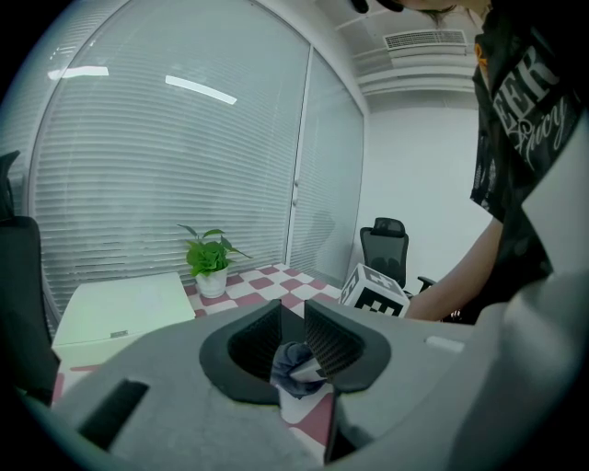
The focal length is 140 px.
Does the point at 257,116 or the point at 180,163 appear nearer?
the point at 180,163

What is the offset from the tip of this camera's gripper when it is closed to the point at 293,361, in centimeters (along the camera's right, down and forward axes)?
(-1.0, 13.1, 5.0)

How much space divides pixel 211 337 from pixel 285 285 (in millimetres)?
474

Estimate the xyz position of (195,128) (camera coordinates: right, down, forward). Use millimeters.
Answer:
(-343, -369, 349)

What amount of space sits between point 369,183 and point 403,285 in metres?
1.14

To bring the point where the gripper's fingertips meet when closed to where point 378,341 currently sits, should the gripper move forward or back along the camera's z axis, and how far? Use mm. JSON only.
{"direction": "back", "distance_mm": 60}

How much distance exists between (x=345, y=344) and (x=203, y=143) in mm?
609

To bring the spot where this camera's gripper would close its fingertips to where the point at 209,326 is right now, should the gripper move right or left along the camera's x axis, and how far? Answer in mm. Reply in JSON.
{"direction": "left", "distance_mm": 56}

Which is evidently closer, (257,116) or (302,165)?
(257,116)

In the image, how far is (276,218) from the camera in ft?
2.26

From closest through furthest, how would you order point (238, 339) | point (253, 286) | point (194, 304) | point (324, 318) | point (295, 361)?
point (238, 339)
point (324, 318)
point (295, 361)
point (194, 304)
point (253, 286)

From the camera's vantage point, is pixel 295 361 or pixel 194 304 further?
pixel 194 304

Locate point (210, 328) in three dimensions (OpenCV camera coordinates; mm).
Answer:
(-46, 52, 60)

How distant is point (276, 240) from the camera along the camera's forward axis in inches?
28.17

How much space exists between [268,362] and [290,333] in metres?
0.23

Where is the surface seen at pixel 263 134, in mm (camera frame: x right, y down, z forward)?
(-139, -449, 538)

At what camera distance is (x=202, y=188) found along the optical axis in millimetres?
426

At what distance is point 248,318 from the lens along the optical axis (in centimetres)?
7.6

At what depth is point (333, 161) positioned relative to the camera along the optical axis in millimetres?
961

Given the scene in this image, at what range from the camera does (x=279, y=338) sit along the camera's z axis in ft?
0.32

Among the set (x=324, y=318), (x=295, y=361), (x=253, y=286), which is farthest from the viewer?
(x=253, y=286)

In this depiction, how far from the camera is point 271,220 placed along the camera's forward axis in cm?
67.1

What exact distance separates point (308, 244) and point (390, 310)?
799 millimetres

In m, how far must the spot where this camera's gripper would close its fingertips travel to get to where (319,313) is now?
0.02

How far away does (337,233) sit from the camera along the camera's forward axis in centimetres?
120.2

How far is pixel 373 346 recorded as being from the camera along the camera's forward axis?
0.05 metres

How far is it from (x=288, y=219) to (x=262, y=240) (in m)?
0.18
